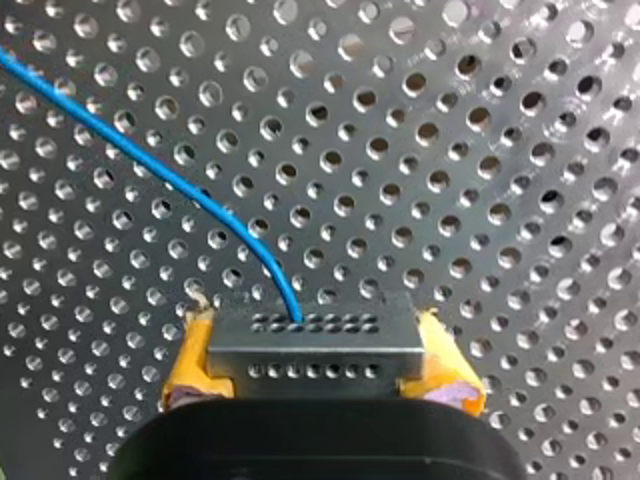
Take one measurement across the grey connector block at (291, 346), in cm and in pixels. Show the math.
Actual size ≈ 4.0 cm
Opposite edges: (211, 346), (421, 346)
Apparent size = 421 - 211 = 210 px
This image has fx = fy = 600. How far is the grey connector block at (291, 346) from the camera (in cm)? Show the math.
Distance = focal length × actual size / apparent size = 600 × 4.0 / 210 = 11.4 cm
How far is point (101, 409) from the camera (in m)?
0.32
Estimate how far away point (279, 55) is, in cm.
23.7
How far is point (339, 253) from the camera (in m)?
0.27
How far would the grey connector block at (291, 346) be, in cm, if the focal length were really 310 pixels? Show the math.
Distance = focal length × actual size / apparent size = 310 × 4.0 / 210 = 5.9 cm
